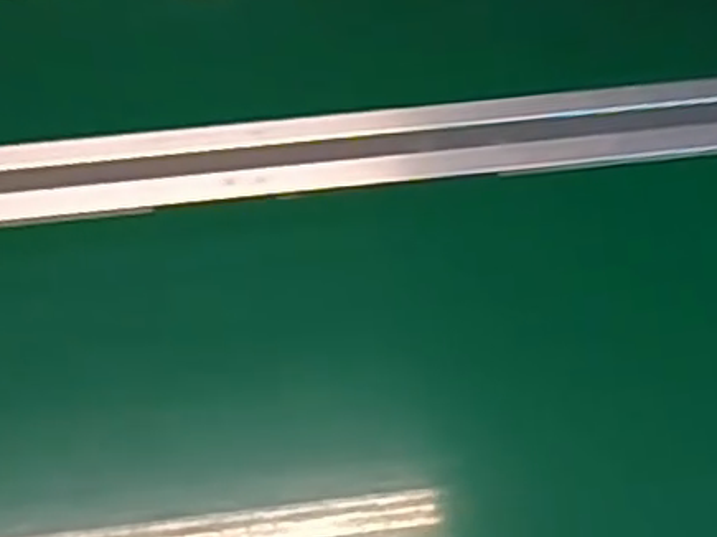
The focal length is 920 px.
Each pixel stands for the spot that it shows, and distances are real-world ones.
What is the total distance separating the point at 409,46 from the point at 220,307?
0.810 m

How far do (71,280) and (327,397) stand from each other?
30.4cm

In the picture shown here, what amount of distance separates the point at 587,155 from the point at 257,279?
0.394 meters

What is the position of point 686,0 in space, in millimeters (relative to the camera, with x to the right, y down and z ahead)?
(521, -421, 1467)

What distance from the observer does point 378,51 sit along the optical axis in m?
1.689

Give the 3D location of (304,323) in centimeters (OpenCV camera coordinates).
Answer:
(-6.0, 6.6, 107.8)

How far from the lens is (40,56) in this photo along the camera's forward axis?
5.387ft

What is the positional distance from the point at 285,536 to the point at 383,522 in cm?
4.8

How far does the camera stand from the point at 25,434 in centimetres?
96.9

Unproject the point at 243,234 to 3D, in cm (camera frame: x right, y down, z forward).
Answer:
(-12.1, -3.3, 103.6)

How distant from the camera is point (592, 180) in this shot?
974 millimetres

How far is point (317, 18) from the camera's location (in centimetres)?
165.4

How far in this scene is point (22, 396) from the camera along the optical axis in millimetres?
964

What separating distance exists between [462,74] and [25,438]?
1.055 metres

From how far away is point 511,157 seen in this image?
86.6 cm

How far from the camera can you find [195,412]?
41.52 inches

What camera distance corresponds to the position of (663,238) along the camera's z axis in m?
0.939

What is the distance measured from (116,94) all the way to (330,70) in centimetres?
36.0
